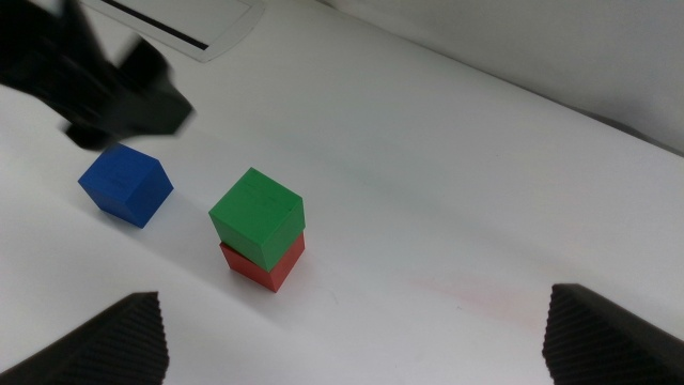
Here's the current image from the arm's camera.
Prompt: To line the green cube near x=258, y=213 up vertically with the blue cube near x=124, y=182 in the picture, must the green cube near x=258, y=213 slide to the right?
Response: no

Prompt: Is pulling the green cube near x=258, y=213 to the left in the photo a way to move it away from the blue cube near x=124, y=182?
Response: no

